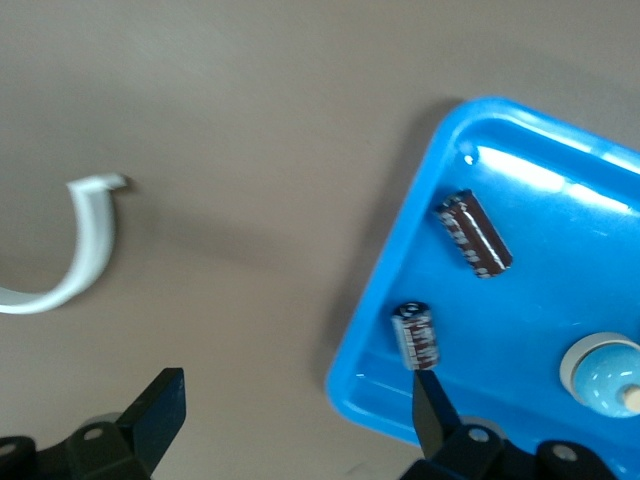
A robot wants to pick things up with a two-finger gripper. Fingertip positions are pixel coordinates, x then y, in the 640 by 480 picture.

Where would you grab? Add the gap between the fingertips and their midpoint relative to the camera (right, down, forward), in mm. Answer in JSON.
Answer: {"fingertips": [[383, 336], [444, 322]], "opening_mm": 50, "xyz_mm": [73, 69, 313]}

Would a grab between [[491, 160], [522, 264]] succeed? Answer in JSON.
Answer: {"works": false, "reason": "slips"}

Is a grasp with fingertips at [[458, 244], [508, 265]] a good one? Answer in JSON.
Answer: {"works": false, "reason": "finger_hits_object"}

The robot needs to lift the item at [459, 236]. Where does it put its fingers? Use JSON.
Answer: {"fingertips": [[438, 249], [498, 211]]}

